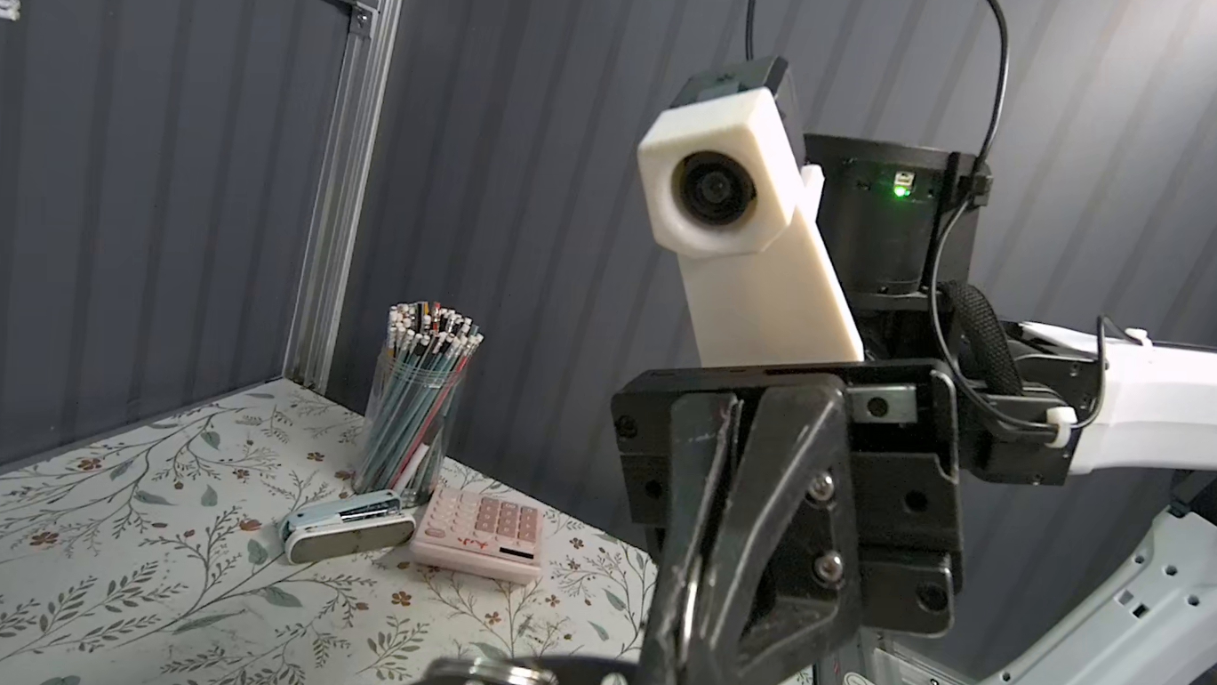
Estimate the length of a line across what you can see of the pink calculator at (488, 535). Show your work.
True span ≈ 11.6 cm
Edge pixels: (422, 522), (540, 546)
Apparent span = √((540 - 422)² + (546 - 522)²) = 120 px
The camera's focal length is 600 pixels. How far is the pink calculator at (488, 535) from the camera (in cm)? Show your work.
Distance = focal length · true span / apparent span = 600 · 11.6 / 120 = 58.0 cm
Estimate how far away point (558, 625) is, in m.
0.56
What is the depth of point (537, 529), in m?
0.63
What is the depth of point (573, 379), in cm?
73.6
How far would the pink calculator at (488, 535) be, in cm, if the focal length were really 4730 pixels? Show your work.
Distance = focal length · true span / apparent span = 4730 · 11.6 / 120 = 457.2 cm
